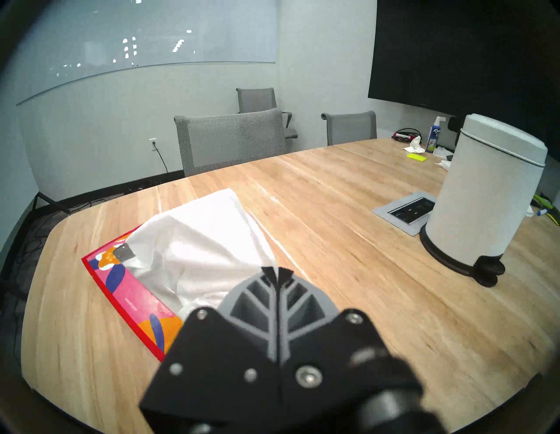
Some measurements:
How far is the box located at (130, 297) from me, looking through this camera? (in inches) roughly 7.0 in
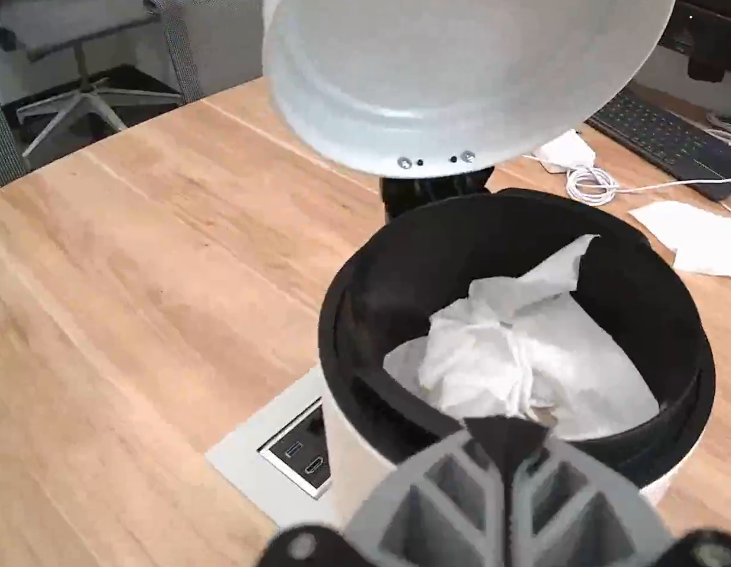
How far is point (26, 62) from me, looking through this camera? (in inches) roughly 87.5 in
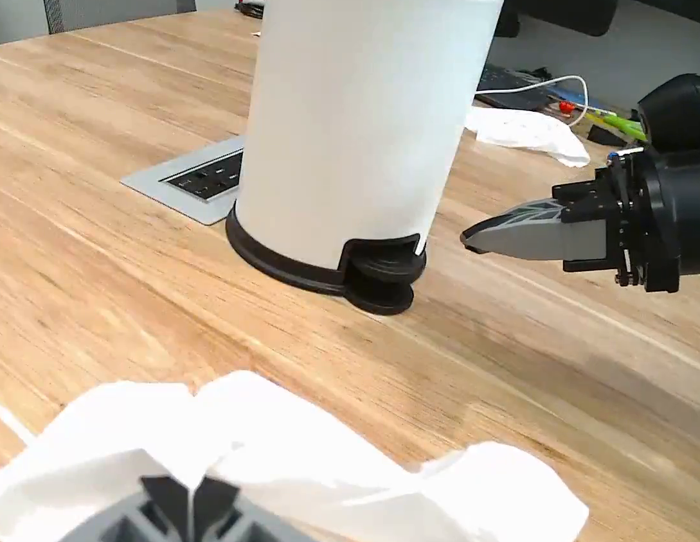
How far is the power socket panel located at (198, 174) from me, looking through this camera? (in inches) roughly 25.6 in
